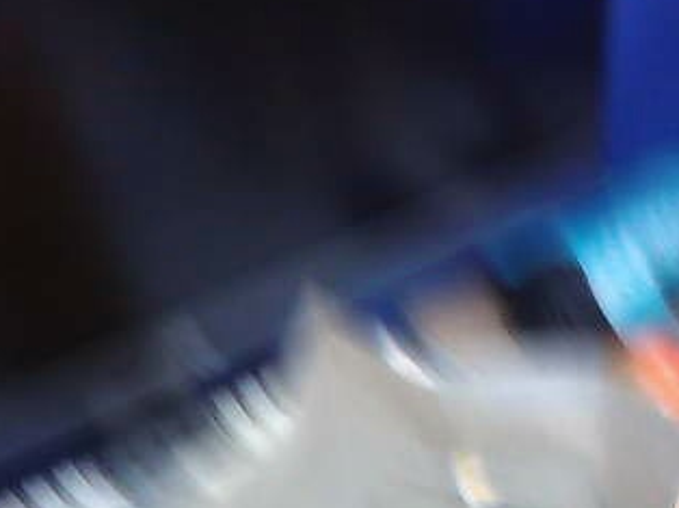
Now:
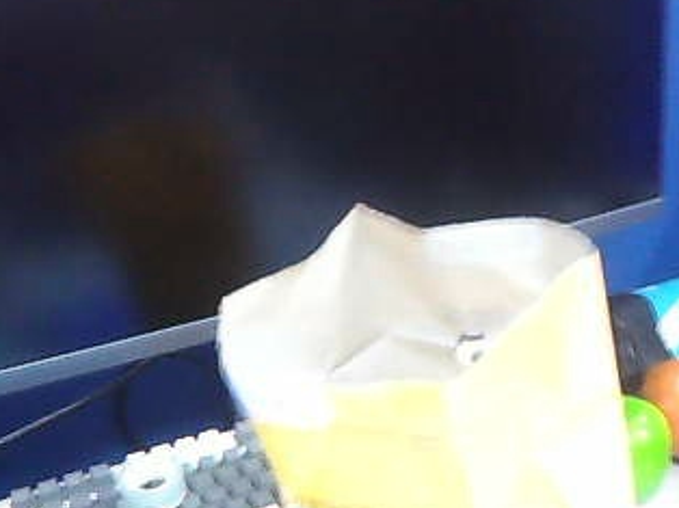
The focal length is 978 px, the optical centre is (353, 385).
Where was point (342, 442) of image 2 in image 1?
out of view
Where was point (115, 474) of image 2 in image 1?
out of view
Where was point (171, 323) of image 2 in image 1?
[42, 414]
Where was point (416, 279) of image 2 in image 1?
[409, 428]
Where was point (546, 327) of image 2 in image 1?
out of view
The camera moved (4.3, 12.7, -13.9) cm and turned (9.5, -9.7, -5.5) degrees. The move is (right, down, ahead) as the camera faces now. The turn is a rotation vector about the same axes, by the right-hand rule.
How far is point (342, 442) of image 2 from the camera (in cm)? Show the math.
In image 1: out of view, so can't triangulate
Estimated depth ≈ 36.9 cm
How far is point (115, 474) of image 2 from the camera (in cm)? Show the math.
In image 1: out of view, so can't triangulate
Estimated depth ≈ 74.1 cm
